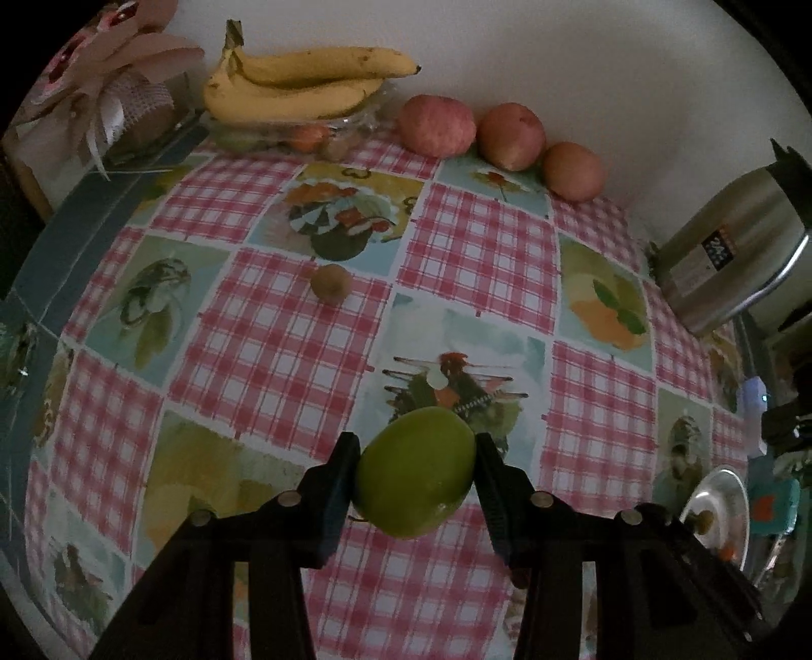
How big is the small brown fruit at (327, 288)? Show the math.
Real size ≈ 2.5 cm
Endpoints: (318, 299), (344, 268)
Size in pixels = √((344 − 318)² + (299 − 268)²) = 40 px
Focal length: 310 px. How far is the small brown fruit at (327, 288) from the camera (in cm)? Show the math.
Depth = focal length × real size ÷ size in pixels = 310 × 2.5 ÷ 40 = 19.4 cm
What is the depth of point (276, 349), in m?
0.182
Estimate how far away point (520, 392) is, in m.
0.197
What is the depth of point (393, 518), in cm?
8.7
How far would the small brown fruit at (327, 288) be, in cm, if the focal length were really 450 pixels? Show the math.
Depth = focal length × real size ÷ size in pixels = 450 × 2.5 ÷ 40 = 28.1 cm
